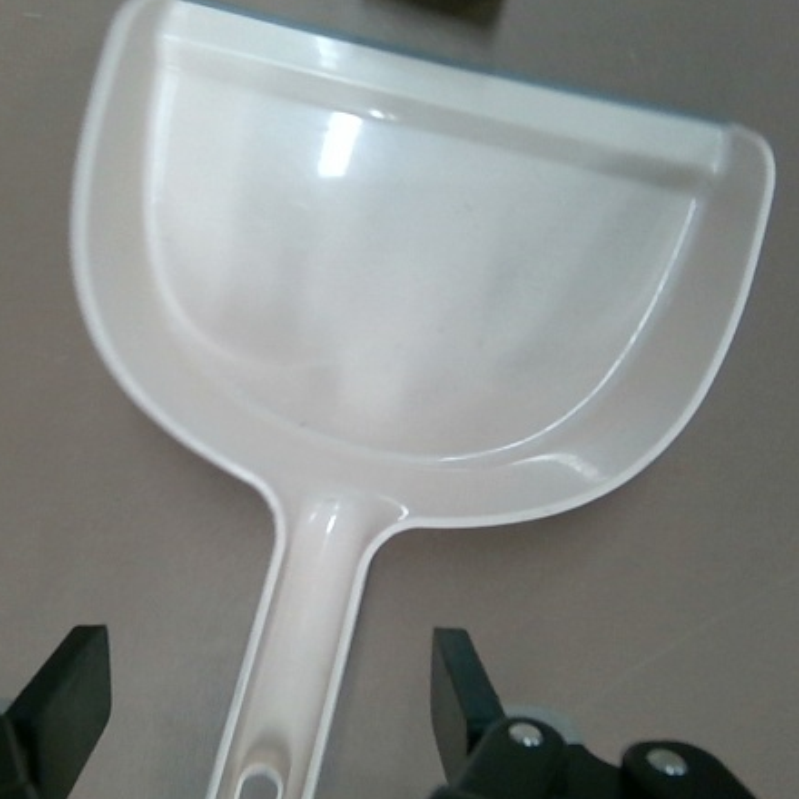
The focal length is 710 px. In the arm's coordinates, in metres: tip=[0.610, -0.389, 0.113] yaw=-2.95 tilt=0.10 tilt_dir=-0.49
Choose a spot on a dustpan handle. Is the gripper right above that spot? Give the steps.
Dustpan handle: at (325, 543)
Going straight down, the gripper lands at: (300, 587)
Error right in the image ≈ 0.009 m
Error up in the image ≈ 0.016 m
Image right, in the arm's axes = (cos(yaw), sin(yaw)) = (cos(-2.95), sin(-2.95)) = (-0.982, -0.190)
Image up, in the arm's axes = (-sin(yaw), cos(yaw)) = (0.190, -0.982)
Move = error right * image right + error up * image up = 0.009 * (-0.982, -0.190) + 0.016 * (0.190, -0.982) = (-0.006, -0.017) m
Goal = tip + move = (0.610, -0.389) + (-0.006, -0.017) = (0.604, -0.406) m
Length of the move = sqrt((-0.006)^2 + (-0.017)^2) = 0.018 m
Lined up (within 0.02 m)? 0.018 < 0.02, so yes
